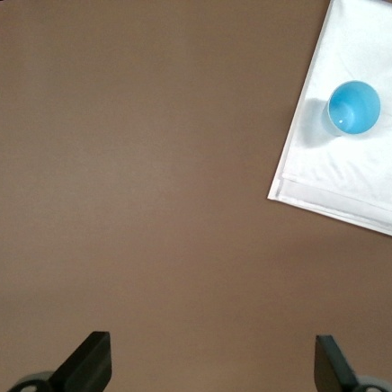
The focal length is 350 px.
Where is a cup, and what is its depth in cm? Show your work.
Pixel: (354, 107)
Endpoints: (336, 89), (372, 126)
Apparent size = √((372 - 336)² + (126 - 89)²) = 52 px
Actual size ≈ 8.0 cm
Distance from the camera = focal length · actual size / apparent size = 350 · 8.0 / 52 = 53.8 cm
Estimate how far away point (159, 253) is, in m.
0.603
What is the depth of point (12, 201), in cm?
59.5
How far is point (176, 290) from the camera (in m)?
0.610
